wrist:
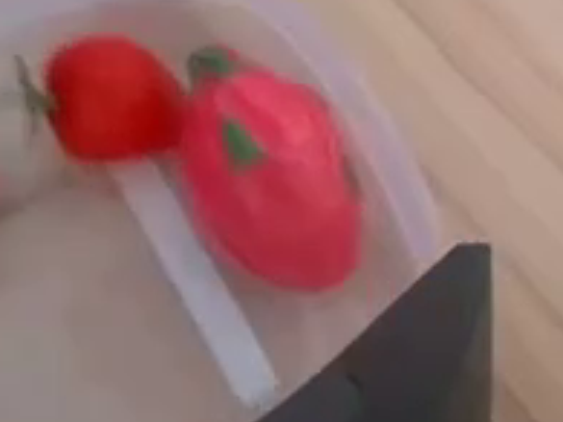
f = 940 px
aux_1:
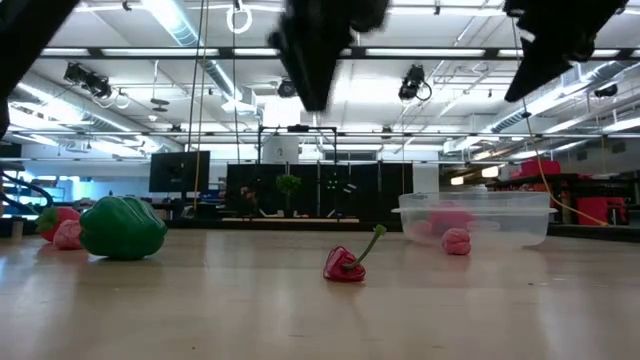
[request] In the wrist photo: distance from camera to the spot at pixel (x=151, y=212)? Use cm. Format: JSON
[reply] {"value_cm": 31}
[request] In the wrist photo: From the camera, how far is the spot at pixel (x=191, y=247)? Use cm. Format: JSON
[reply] {"value_cm": 30}
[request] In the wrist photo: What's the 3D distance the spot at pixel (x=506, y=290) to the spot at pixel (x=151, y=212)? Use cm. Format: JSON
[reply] {"value_cm": 12}
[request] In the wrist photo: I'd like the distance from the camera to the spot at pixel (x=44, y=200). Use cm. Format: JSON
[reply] {"value_cm": 31}
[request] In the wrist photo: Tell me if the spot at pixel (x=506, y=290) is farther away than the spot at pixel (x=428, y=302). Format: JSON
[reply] {"value": true}
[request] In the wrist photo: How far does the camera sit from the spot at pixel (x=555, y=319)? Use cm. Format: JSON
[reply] {"value_cm": 30}
